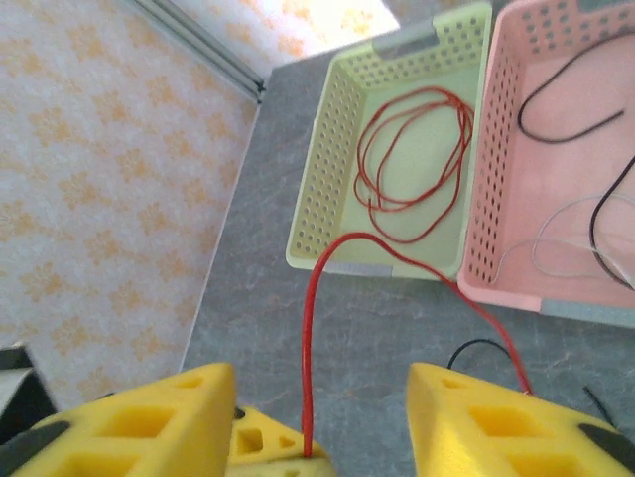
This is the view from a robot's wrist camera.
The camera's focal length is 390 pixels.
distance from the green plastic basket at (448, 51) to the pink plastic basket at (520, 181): 182 mm.
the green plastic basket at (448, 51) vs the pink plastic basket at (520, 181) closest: The pink plastic basket.
